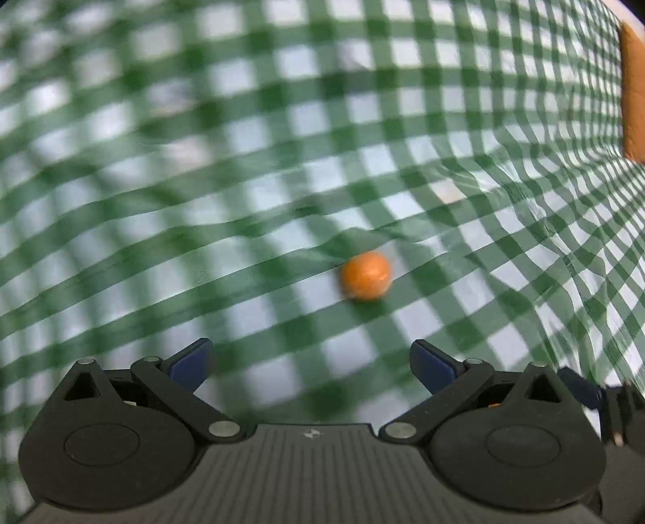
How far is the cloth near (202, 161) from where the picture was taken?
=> Its depth is about 0.246 m.
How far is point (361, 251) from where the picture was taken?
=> Its depth is about 0.256 m.
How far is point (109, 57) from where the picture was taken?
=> Its depth is about 0.163 m.
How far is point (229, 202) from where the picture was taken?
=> Its depth is about 0.262 m.
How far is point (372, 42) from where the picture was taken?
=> Its depth is about 0.234 m.
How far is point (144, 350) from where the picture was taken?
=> Its depth is about 0.218 m.
